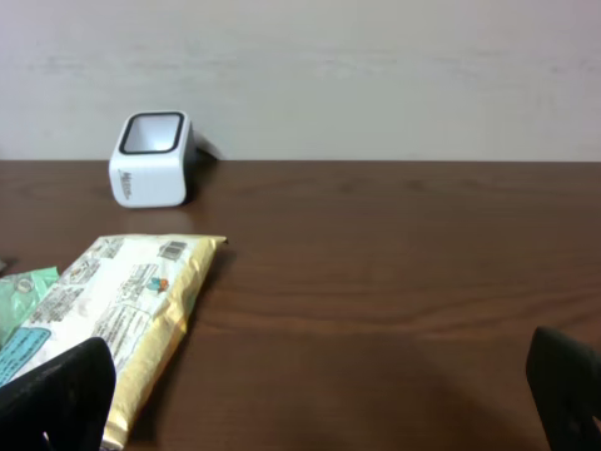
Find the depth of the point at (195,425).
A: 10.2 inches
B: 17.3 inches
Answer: A
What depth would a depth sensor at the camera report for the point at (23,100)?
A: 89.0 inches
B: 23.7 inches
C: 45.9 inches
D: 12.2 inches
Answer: B
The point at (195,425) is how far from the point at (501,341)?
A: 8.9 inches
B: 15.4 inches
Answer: A
